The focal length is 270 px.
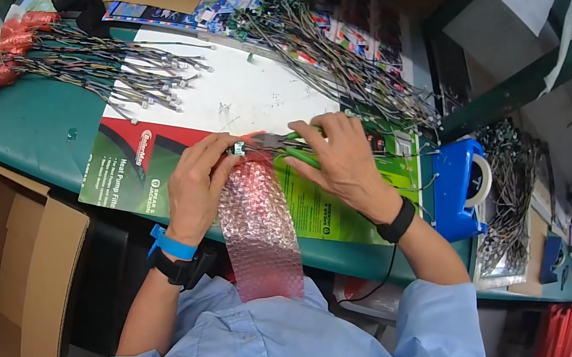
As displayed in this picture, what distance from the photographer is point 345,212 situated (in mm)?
431

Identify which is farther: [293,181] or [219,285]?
[219,285]

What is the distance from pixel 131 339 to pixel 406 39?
82.4cm

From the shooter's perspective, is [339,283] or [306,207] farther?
[339,283]

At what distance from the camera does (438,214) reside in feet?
1.592

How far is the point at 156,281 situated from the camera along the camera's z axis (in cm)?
28.6

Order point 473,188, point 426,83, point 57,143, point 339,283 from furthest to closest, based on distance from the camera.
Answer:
point 339,283
point 426,83
point 473,188
point 57,143

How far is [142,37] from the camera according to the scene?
0.384 metres

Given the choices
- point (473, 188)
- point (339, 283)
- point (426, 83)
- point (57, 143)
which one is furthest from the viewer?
point (339, 283)

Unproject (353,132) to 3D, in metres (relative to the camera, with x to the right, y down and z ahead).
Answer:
(0.085, -0.058, 0.322)

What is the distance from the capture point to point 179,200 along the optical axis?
0.982ft

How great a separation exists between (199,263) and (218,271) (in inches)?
6.71

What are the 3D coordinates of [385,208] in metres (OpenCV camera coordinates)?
(0.123, 0.035, 0.311)

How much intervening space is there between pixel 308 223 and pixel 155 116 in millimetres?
282

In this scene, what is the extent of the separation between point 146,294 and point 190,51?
38.9cm

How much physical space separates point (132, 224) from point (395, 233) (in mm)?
573

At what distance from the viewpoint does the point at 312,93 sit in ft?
1.510

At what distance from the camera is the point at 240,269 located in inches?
14.34

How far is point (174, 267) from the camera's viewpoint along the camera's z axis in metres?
0.290

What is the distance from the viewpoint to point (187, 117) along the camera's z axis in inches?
14.86

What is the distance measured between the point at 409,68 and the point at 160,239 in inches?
23.87

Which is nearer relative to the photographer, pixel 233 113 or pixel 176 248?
pixel 176 248

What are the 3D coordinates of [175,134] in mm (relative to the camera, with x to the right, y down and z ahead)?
(-160, -67, 365)
